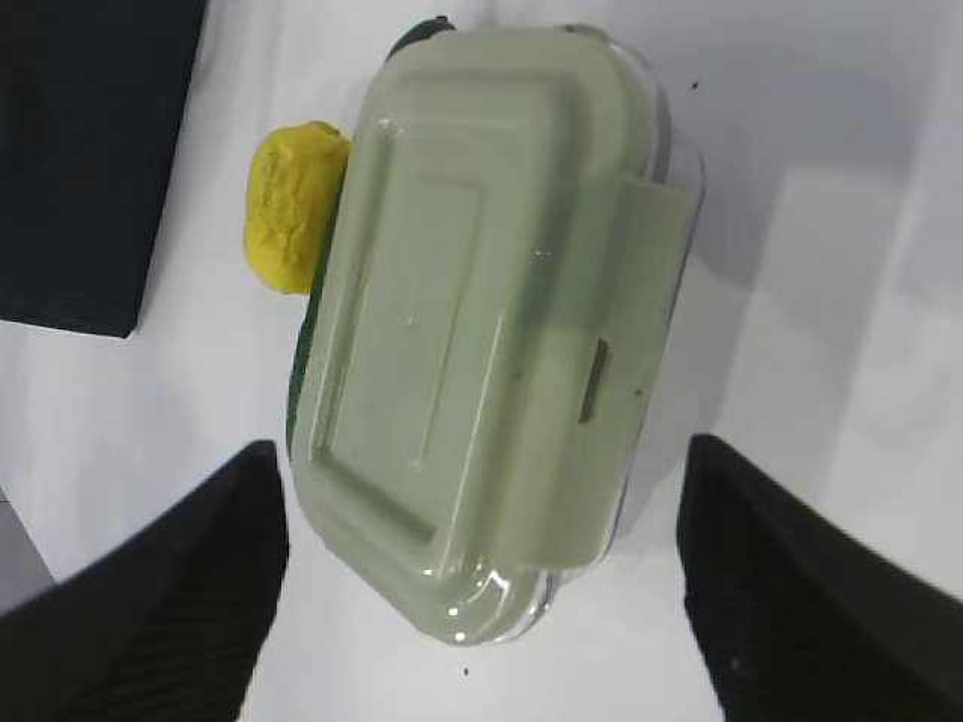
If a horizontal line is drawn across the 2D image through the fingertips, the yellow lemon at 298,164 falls above it.
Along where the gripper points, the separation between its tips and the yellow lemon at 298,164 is 7.2 in.
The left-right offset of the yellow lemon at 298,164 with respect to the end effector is 2.5 in left.
